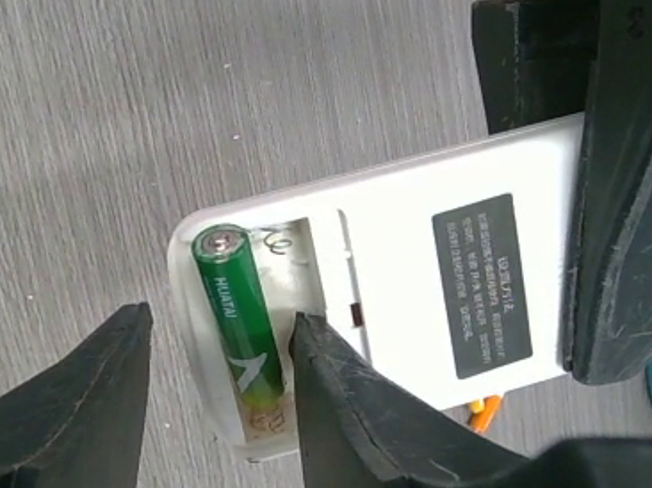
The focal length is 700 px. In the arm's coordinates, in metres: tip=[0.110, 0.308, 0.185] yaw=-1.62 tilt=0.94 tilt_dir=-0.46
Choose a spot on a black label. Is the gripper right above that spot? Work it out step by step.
Black label: at (476, 237)
Spot straight below the gripper: (219, 322)
Error right in the image ≈ 0.038 m
Error up in the image ≈ 0.018 m
Image right, in the arm's axes = (cos(yaw), sin(yaw)) = (cos(-1.62), sin(-1.62)) = (-0.049, -0.999)
Image up, in the arm's axes = (-sin(yaw), cos(yaw)) = (0.999, -0.049)
Move = error right * image right + error up * image up = 0.038 * (-0.049, -0.999) + 0.018 * (0.999, -0.049) = (0.016, -0.039) m
Target = tip + move = (0.110, 0.308) + (0.016, -0.039) = (0.126, 0.269) m
Distance to move = sqrt(0.016^2 + (-0.039)^2) = 0.042 m
Lined up (within 0.02 m)? 0.042 >= 0.02, so no
